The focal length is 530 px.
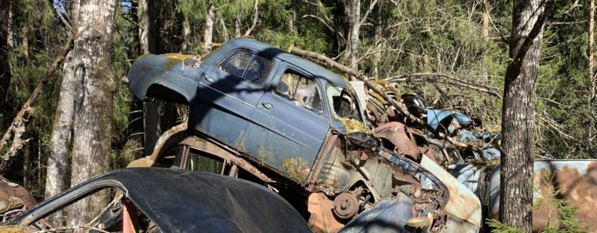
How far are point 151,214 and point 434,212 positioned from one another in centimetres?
460

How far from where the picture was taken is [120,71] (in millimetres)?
16281

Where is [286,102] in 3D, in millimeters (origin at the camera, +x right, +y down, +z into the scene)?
(-158, -178, 6969)

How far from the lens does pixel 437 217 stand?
6445 mm

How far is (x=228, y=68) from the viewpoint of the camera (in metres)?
7.19

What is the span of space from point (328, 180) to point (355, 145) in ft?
1.85

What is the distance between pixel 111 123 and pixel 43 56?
11.2 metres

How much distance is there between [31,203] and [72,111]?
88.4 inches

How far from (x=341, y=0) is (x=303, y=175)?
1924cm

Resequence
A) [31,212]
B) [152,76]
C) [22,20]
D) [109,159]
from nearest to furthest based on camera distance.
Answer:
[31,212] < [109,159] < [152,76] < [22,20]

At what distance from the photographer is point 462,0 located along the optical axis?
68.7 ft

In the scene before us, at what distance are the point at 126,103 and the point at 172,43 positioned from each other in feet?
8.80

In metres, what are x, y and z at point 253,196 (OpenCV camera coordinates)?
(-0.28, 0.50, 3.32)

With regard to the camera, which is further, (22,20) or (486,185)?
(22,20)

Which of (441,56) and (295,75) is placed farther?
(441,56)

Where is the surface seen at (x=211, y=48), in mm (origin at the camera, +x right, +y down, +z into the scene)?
(-2105, -1652, 12945)

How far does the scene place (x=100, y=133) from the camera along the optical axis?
5.69m

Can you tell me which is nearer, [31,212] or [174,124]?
[31,212]

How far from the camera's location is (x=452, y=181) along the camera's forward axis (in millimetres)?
7078

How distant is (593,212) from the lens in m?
6.78

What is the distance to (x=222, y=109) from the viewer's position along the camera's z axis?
696 centimetres

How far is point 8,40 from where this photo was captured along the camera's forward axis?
14.8 m

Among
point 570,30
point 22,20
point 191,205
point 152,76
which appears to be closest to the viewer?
point 191,205
